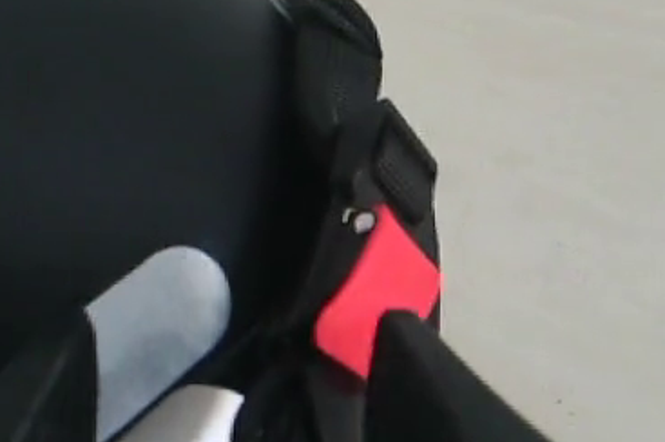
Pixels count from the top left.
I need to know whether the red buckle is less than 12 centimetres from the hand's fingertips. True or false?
true
